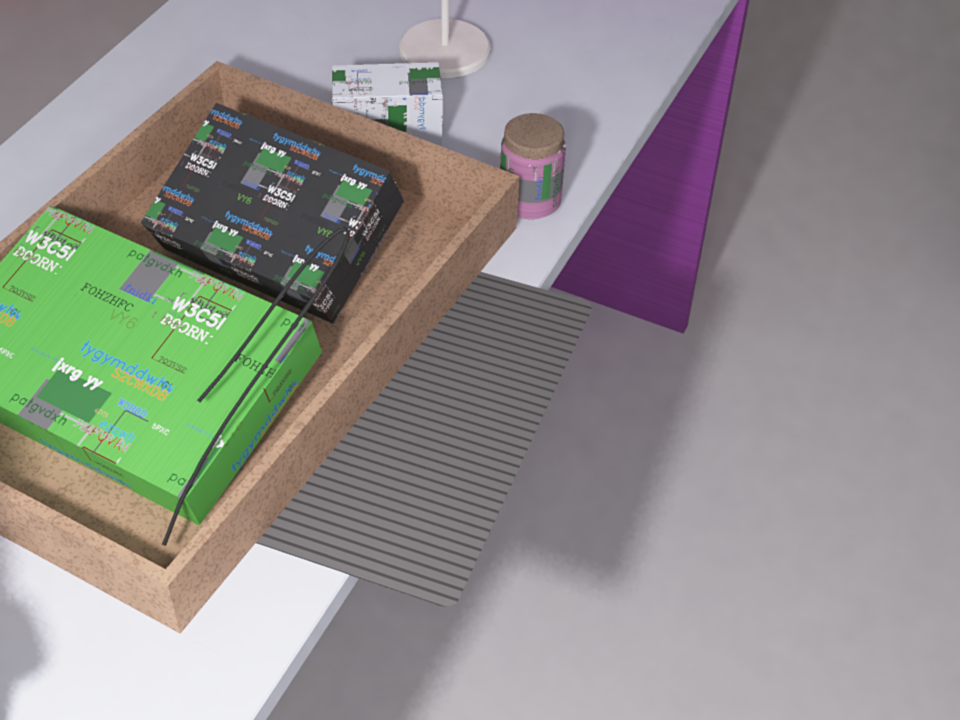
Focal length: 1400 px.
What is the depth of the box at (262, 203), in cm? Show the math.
True size: about 22.9 cm
Edges: (176, 165), (373, 252)
Apparent size = sqrt((373 - 176)^2 + (252 - 165)^2) = 215 px
Depth = focal length * true size / apparent size = 1400 * 22.9 / 215 = 149.1 cm
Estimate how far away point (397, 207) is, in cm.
147.3
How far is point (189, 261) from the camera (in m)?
1.503
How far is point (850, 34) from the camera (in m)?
3.022
